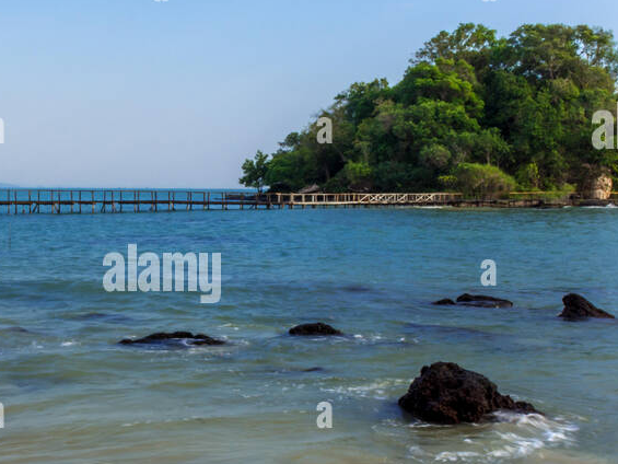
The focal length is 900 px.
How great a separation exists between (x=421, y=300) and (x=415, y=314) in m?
2.83

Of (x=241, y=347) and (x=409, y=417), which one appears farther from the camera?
(x=241, y=347)

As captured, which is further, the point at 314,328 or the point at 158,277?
the point at 158,277

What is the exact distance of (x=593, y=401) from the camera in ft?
36.0

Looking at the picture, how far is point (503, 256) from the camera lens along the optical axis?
36.2m

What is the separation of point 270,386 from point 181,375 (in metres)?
1.28

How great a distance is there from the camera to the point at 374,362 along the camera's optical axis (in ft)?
43.3

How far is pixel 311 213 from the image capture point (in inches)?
3153

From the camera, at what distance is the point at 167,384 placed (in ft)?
36.1

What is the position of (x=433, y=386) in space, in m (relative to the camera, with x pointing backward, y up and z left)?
(-9.56, -1.62, -1.28)

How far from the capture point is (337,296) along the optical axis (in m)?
23.0

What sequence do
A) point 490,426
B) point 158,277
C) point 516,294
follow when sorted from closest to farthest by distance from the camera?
1. point 490,426
2. point 516,294
3. point 158,277

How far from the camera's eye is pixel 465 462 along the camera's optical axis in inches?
309

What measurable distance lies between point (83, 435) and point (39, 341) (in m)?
6.52

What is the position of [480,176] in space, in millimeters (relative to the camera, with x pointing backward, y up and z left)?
(-84311, 4671, -14867)

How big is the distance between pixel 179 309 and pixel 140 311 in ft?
3.09

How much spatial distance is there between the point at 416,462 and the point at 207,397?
325 cm

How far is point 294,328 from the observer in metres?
15.8

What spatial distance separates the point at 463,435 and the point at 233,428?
2191 mm

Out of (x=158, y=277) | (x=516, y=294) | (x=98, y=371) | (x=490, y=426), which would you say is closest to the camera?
(x=490, y=426)

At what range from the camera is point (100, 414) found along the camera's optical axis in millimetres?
9251

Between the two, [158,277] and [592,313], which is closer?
[592,313]

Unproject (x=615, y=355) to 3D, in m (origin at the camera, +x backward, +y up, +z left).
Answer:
(-14.67, -1.93, -4.64)
